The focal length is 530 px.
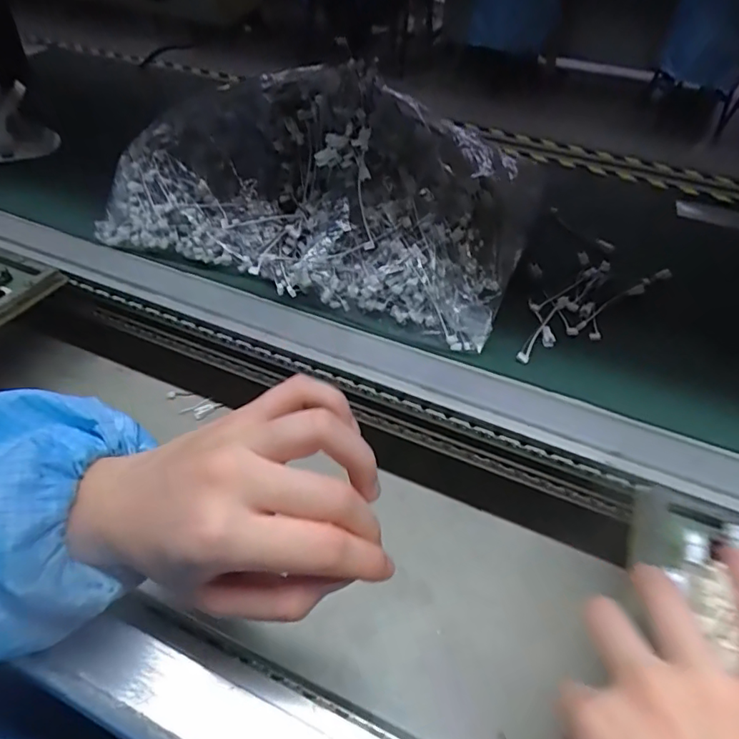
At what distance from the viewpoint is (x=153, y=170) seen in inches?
20.14

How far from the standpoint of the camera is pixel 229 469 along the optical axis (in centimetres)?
20.9

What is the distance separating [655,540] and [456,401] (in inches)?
6.34

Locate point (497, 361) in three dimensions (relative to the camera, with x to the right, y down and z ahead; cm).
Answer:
(10.7, -0.6, 44.4)

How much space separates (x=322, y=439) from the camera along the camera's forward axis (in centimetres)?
21.3

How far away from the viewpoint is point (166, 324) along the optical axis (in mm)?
487

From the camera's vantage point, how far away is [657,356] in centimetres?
47.4

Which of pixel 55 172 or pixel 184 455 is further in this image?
pixel 55 172

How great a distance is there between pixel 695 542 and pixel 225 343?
0.374 meters

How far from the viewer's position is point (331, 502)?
8.47 inches

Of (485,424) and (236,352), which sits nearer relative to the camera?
(485,424)

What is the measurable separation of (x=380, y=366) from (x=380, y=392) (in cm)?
2.6

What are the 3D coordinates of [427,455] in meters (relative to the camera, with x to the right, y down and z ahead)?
(0.061, 0.092, 0.571)

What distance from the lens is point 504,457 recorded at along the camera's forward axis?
1.333ft

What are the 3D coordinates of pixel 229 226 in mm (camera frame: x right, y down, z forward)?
(-132, -134, 501)

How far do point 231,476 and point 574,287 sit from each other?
0.408 metres

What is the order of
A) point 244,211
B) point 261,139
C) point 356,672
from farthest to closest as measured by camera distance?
1. point 261,139
2. point 244,211
3. point 356,672

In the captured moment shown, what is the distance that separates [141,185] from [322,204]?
0.627 ft

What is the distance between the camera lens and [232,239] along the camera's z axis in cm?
51.4

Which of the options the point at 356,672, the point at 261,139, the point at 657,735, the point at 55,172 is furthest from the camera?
the point at 55,172

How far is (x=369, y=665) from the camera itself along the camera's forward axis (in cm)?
37.9

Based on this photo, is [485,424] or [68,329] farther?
[68,329]
